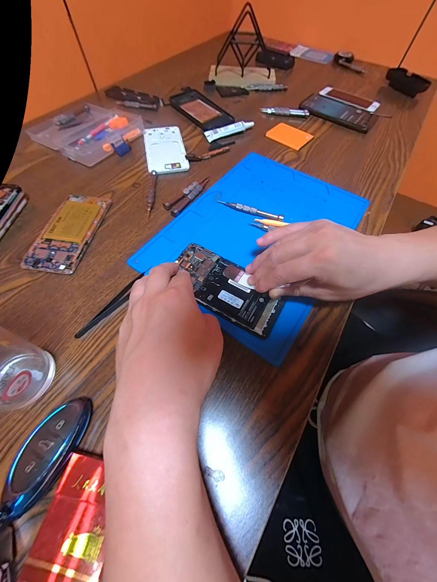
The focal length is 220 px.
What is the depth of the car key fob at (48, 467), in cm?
18.5
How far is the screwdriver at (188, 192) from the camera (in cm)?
35.9
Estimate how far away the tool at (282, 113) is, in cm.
49.6
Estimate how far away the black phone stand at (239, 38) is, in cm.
52.9
